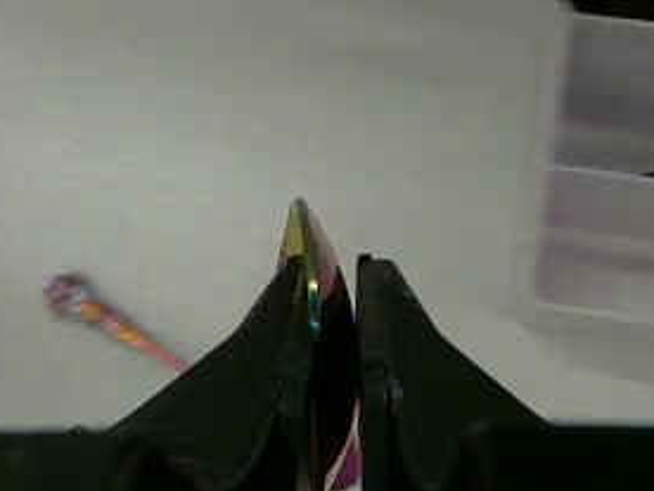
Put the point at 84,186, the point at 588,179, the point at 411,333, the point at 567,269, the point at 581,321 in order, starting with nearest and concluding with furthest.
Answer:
the point at 411,333 → the point at 588,179 → the point at 581,321 → the point at 567,269 → the point at 84,186

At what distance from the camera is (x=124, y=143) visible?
445 millimetres

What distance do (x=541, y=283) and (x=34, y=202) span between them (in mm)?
237

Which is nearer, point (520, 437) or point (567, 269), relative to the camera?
point (520, 437)

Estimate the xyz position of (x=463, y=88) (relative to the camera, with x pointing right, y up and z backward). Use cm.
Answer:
(6.5, 7.4, -43.8)

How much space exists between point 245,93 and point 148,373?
0.137 meters

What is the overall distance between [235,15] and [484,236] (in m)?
0.162

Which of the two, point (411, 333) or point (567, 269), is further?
point (567, 269)

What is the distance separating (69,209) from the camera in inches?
17.34

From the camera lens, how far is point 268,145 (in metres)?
0.439

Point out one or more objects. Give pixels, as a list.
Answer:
- thin iridescent utensil [304, 252]

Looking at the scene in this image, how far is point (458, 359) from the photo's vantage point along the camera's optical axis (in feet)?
0.326

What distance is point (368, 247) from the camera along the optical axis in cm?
42.7

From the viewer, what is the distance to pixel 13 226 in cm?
44.1

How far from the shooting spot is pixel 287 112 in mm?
442

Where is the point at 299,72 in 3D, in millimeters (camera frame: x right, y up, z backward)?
(-13, 84, -445)

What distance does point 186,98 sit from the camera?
1.466 feet

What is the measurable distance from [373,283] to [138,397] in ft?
1.040
